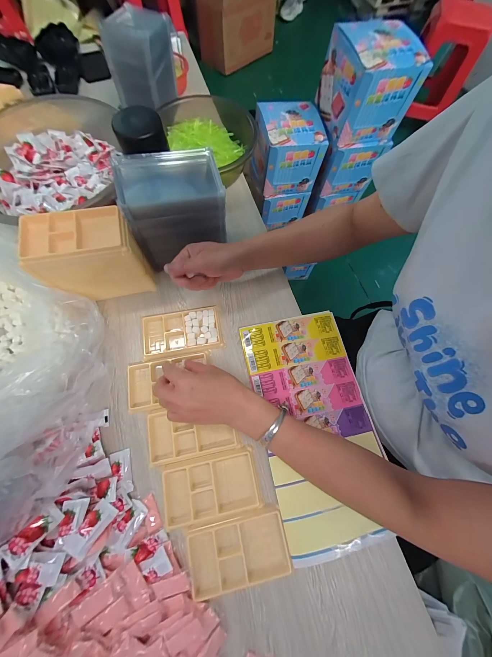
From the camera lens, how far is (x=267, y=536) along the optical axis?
31.3 cm

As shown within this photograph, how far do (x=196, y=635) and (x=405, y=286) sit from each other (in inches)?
18.53

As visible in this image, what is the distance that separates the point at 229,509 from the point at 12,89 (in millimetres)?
1060

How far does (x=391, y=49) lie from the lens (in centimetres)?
46.2

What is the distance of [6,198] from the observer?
42.4 cm

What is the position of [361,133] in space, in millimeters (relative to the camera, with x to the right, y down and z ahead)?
(273, -458, 543)

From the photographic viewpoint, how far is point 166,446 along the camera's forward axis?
35.3cm

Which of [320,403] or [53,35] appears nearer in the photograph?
[320,403]

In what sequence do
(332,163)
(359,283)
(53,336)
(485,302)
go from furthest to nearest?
(359,283)
(332,163)
(53,336)
(485,302)

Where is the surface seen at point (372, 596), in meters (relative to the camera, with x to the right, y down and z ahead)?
(0.163, 0.346, 0.299)

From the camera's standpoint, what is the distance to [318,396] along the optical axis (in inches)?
14.67

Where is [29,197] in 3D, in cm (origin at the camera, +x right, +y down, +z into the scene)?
(-37.7, -22.7, 40.2)

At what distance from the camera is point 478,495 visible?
0.668ft

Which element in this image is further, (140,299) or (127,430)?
(140,299)

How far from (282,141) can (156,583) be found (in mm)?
827

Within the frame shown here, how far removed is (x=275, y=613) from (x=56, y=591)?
10.47 inches

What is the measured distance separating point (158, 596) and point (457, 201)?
0.53m

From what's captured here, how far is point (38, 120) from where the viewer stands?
479mm

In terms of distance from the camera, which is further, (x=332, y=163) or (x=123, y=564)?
(x=332, y=163)

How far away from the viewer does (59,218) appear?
32.7cm

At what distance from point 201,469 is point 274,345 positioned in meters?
0.22

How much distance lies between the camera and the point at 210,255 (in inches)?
12.80

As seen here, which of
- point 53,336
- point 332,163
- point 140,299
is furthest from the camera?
point 332,163
